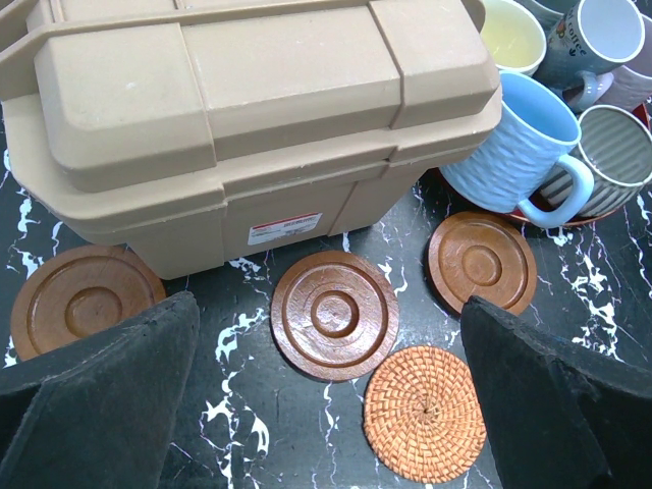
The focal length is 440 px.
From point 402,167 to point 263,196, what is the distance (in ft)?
0.26

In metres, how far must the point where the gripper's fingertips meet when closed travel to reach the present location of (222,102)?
0.09

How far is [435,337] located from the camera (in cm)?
38.6

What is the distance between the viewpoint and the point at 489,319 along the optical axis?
0.398 ft

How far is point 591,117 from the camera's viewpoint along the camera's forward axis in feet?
1.32

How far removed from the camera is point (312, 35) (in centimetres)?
19.8

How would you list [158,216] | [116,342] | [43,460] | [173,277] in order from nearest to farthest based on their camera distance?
[43,460]
[116,342]
[158,216]
[173,277]

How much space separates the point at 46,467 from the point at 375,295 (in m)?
0.32

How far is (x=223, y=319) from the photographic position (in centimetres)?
36.0

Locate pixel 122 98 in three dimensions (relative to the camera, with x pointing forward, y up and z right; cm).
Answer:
(17.2, 5.7, -7.9)

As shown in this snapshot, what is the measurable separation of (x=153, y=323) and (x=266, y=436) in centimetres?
25.5

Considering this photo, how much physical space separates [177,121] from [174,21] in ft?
0.15

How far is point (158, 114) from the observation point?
0.17 m

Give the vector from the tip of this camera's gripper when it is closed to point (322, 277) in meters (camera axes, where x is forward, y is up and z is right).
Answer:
(0.230, -0.009, -0.004)

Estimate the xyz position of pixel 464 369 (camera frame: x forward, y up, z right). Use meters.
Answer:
(0.375, -0.108, 0.119)

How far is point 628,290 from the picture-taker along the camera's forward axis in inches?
17.17

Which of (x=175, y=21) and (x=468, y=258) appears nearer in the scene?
(x=175, y=21)

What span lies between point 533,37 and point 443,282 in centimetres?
24.6

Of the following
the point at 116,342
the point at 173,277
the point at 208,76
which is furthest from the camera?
the point at 173,277

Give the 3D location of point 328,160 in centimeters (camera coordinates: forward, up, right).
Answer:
(21.1, 4.0, 0.1)

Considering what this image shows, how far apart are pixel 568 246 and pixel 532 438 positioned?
15.91 inches

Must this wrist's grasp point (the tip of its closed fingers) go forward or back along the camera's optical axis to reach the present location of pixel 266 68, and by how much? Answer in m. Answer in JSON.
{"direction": "forward", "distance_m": 0.039}

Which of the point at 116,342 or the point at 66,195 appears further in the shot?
the point at 66,195

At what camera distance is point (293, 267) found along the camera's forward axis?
37.6 cm

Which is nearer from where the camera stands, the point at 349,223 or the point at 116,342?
the point at 116,342

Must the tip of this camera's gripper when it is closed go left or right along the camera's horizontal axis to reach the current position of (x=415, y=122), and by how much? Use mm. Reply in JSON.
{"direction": "right", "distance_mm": 44}

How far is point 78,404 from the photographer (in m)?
0.08
